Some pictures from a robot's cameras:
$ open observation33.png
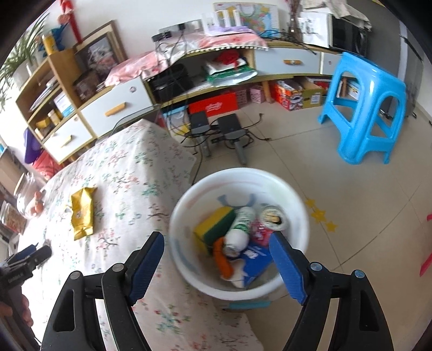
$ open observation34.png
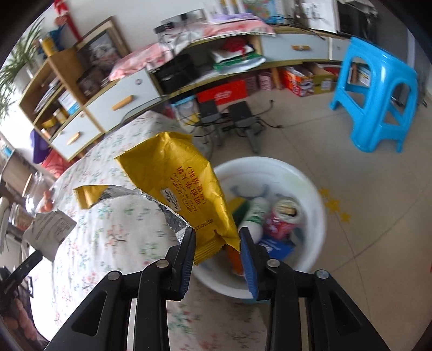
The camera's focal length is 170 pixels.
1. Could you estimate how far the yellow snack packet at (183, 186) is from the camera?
0.126m.
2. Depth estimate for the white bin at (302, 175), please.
0.197m.
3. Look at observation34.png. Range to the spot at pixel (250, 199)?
0.318m.
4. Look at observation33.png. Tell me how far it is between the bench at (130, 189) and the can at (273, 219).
0.244m.
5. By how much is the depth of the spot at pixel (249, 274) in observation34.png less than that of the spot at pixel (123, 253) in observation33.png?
0.119m.
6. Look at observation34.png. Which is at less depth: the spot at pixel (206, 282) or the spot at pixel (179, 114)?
The spot at pixel (206, 282).
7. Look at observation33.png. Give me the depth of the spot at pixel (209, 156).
0.728m.
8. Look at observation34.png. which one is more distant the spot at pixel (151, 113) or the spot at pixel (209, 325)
The spot at pixel (151, 113).
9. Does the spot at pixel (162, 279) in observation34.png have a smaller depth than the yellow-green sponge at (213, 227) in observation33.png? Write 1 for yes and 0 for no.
1
